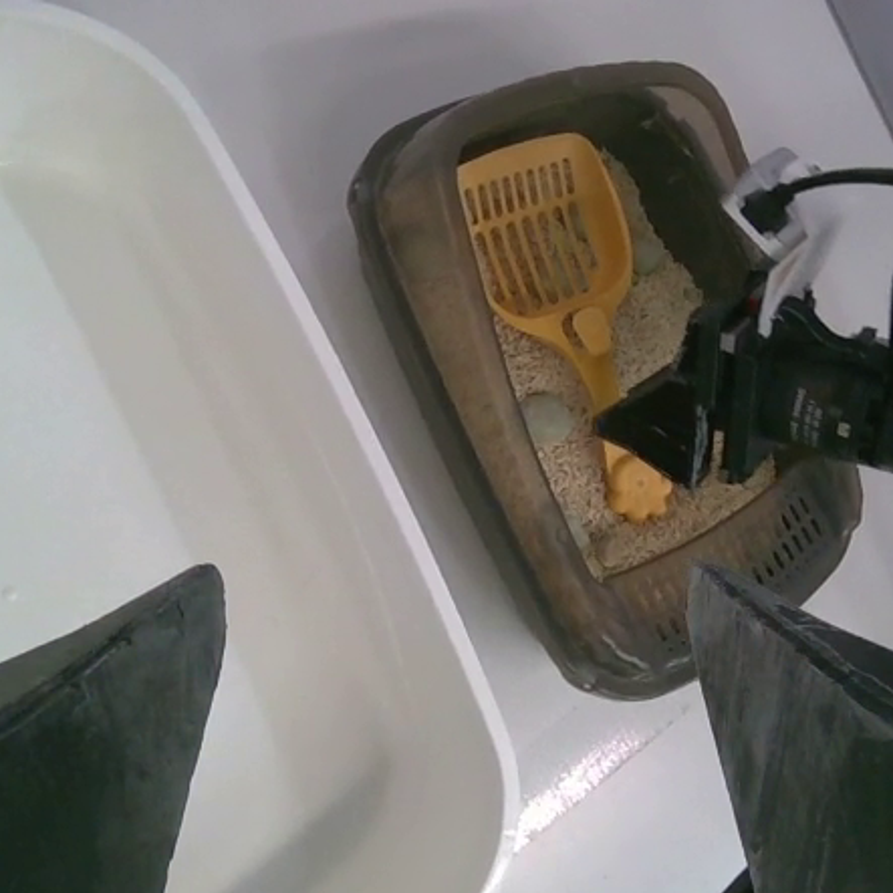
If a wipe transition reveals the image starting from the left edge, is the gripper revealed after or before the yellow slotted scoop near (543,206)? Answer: before
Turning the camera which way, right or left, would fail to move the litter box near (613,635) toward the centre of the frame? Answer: left
